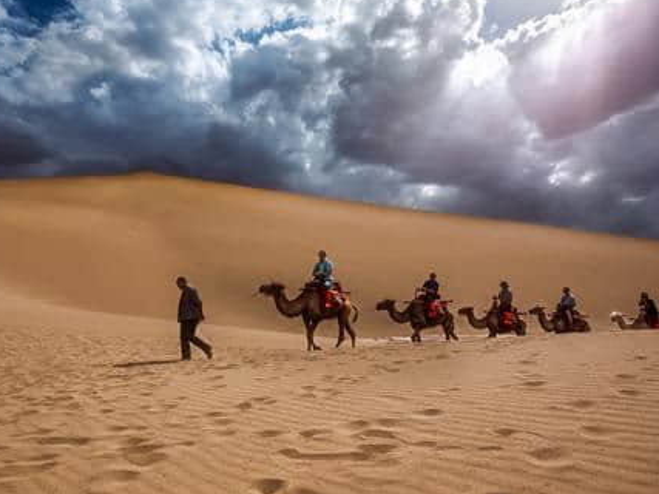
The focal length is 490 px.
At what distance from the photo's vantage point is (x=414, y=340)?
16.3 metres

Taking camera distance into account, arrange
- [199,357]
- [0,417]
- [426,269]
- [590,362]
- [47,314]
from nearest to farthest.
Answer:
[0,417]
[590,362]
[199,357]
[47,314]
[426,269]

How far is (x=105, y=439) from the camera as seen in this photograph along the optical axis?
457 cm

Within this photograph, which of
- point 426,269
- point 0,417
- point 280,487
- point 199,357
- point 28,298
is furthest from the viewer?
point 426,269

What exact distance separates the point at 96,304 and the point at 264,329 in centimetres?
1032

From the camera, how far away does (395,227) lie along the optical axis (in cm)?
4944

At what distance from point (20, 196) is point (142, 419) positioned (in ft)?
174

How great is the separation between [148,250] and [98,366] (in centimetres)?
2751

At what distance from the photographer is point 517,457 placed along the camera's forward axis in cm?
348

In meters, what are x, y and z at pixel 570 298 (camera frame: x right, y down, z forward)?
(8.86, 1.92, 18.77)

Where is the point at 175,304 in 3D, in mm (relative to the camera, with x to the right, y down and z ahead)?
(-9291, 3478, 29001)

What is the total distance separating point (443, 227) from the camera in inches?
2002

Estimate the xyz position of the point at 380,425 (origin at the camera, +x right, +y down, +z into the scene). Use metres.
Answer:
(0.46, 1.63, 4.53)

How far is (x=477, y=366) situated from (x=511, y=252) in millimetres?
37509

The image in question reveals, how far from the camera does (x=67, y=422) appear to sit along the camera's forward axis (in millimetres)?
5284

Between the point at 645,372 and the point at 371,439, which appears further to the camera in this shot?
the point at 645,372

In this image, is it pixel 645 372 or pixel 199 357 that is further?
pixel 199 357

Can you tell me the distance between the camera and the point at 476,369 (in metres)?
7.29

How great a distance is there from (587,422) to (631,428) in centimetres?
32

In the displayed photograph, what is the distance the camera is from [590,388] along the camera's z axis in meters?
5.31

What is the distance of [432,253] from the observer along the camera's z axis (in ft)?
133

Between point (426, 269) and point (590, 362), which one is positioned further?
point (426, 269)

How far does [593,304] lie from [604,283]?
477 cm
